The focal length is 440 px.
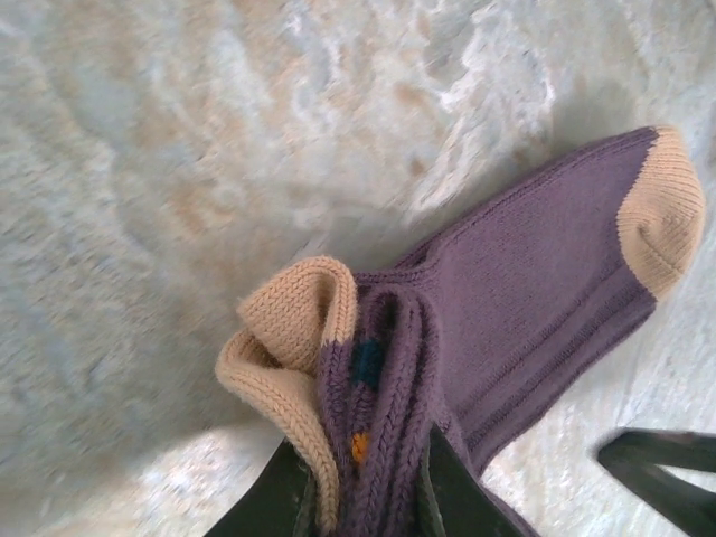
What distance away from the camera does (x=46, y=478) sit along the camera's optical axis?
80mm

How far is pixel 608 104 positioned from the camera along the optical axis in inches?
5.89

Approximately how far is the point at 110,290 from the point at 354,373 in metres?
0.047

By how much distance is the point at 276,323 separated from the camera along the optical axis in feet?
0.281

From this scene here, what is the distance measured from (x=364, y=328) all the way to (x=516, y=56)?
0.089 m

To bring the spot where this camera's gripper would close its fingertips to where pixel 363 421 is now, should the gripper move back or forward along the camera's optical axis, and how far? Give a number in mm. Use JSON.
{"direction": "back", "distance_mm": 17}

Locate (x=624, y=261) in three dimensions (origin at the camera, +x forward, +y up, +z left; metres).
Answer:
(0.162, 0.003, -0.100)

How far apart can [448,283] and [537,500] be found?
12.9 centimetres

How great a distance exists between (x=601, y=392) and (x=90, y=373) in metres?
0.200

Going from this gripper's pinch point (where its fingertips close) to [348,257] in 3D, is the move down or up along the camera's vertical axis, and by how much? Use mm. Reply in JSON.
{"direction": "up", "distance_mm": 36}

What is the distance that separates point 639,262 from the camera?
0.530 ft

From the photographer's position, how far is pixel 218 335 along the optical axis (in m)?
0.092

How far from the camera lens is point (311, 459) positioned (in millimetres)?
68

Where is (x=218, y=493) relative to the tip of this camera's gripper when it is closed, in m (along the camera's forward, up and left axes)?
(0.005, -0.019, 0.033)

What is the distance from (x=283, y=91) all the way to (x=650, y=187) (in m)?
0.132

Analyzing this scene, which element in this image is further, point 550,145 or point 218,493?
point 550,145

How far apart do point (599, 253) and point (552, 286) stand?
0.026m

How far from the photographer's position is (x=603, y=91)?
0.481ft

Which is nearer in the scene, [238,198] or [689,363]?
[238,198]

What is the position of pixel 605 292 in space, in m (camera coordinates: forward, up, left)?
(0.158, -0.008, -0.091)

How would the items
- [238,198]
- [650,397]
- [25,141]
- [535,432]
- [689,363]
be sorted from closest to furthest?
[25,141]
[238,198]
[535,432]
[650,397]
[689,363]

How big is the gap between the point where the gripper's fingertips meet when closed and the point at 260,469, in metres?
0.030

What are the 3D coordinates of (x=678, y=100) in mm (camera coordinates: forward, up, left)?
(176, 69, -131)

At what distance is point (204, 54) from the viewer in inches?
3.10

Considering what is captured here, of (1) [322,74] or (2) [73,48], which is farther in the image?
(1) [322,74]

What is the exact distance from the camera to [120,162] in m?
0.075

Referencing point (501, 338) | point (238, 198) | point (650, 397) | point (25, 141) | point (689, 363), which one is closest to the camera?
point (25, 141)
